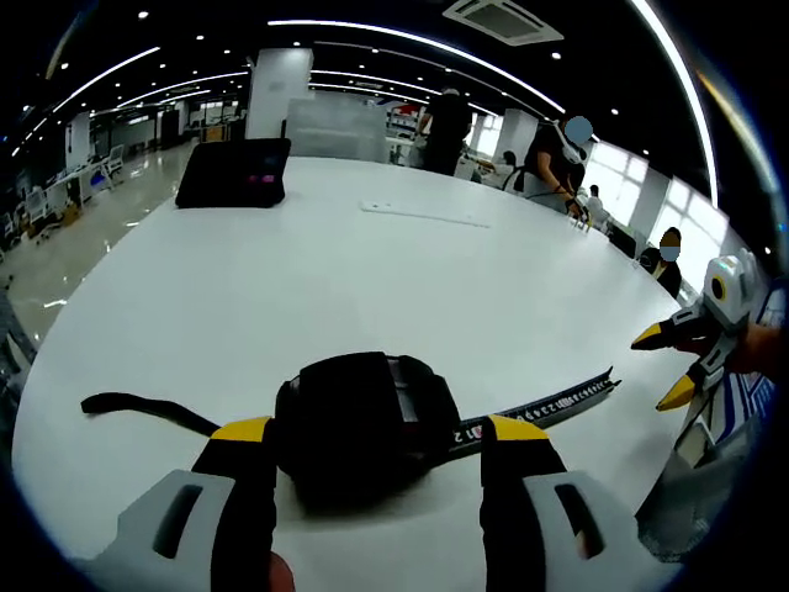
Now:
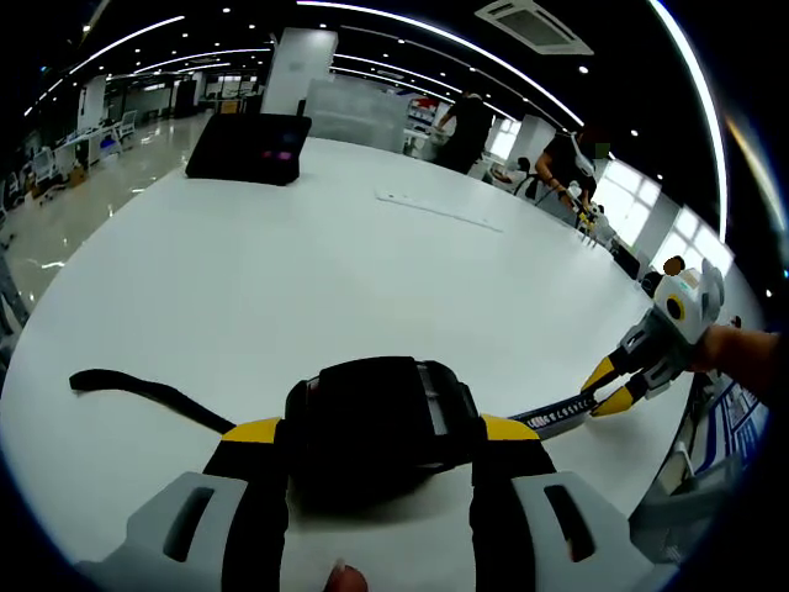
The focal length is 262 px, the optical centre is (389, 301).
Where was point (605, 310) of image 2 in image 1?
[603, 292]
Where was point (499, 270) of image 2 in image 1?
[489, 266]
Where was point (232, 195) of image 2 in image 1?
[222, 221]
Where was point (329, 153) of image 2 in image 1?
[312, 171]
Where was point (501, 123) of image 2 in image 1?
[483, 121]
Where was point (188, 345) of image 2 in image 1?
[189, 365]
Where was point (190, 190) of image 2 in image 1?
[181, 220]
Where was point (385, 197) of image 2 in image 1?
[370, 208]
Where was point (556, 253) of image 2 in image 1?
[548, 242]
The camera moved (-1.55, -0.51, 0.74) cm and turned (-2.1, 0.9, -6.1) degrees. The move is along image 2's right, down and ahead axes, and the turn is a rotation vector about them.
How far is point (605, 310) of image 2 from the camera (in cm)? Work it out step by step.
In image 1: (603, 292)
Lens distortion: too large to triangulate
Depth by eye ~ 46.1 cm
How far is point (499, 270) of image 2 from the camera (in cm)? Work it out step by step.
In image 1: (489, 266)
Lens distortion: too large to triangulate
Depth by eye ~ 38.7 cm
